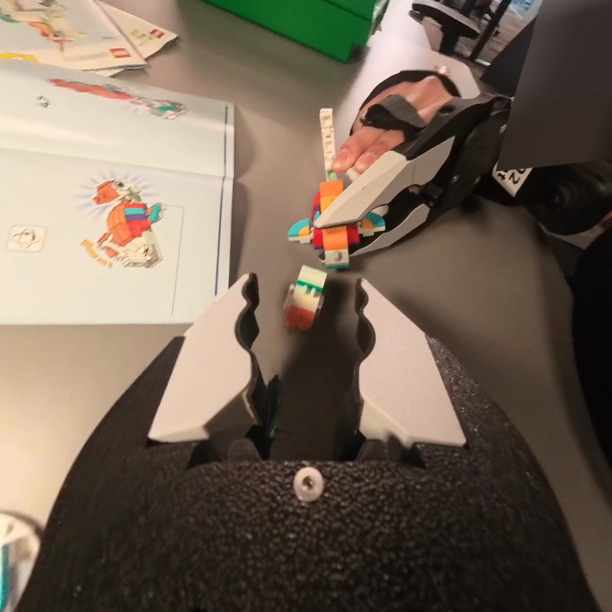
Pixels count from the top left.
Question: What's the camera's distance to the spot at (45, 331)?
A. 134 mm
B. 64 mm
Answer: A

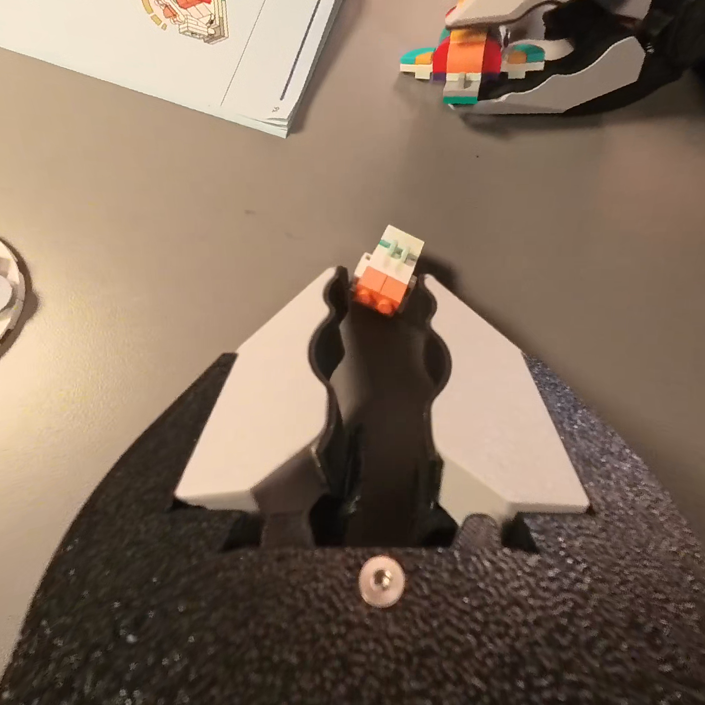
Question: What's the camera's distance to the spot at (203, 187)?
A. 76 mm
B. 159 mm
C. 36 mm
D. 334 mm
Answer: B

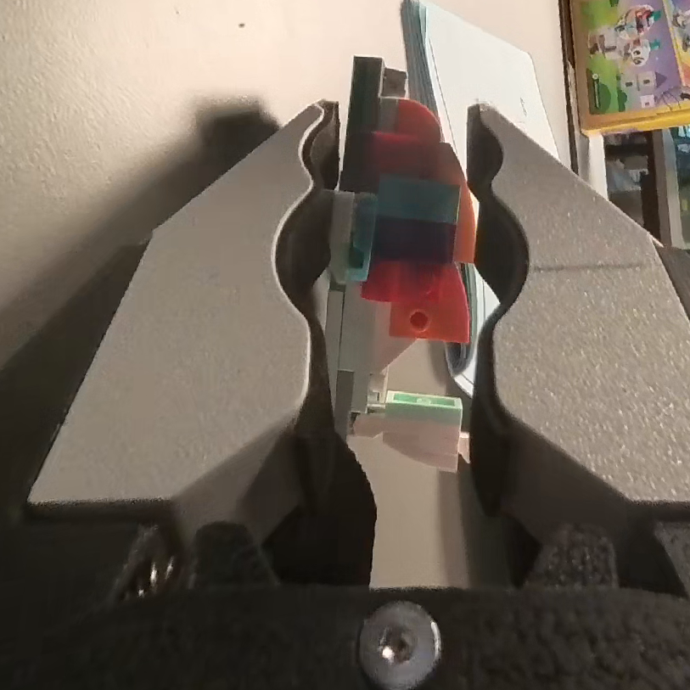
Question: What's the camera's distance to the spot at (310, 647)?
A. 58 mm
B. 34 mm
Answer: A

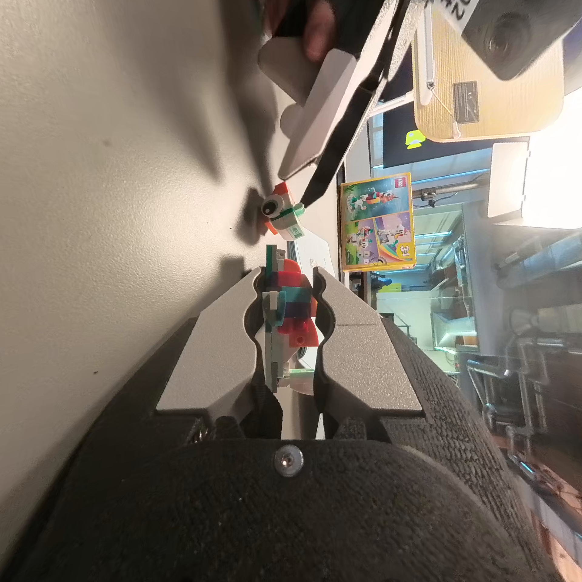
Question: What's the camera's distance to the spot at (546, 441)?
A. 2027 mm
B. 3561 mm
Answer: B

